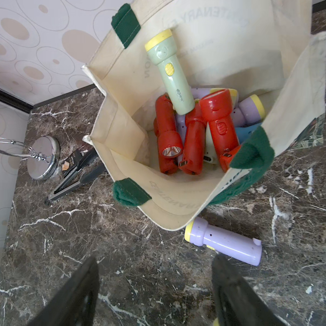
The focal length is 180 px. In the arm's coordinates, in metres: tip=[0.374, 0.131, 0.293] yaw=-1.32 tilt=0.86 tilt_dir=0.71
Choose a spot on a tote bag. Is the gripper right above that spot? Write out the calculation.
Tote bag: pixel (120, 113)
Spot straight below the gripper: (222, 234)
Offset right in the picture ≈ -0.104 m
Offset up in the picture ≈ 0.157 m
Picture right, in the arm's axes = (cos(yaw), sin(yaw)) = (cos(-1.32), sin(-1.32)) = (0.248, -0.969)
Picture up, in the arm's axes = (-sin(yaw), cos(yaw)) = (0.969, 0.248)
Move = offset right × picture right + offset up × picture up = -0.104 × (0.248, -0.969) + 0.157 × (0.969, 0.248) = (0.126, 0.140) m
Goal = tip + move = (0.374, 0.131) + (0.126, 0.140) = (0.500, 0.271) m
Distance to move = √(0.126² + 0.140²) = 0.188 m
Lined up (within 0.02 m)? 0.188 ≥ 0.02, so no
